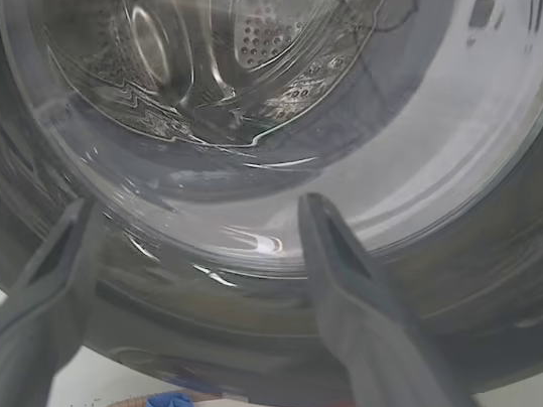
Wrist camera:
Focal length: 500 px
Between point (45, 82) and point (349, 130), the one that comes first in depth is point (45, 82).
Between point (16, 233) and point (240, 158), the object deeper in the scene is point (240, 158).
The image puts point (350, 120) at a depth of 433 millimetres.
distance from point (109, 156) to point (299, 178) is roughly 162 millimetres
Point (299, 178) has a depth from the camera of 435 millimetres.
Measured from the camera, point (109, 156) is 388 millimetres away.
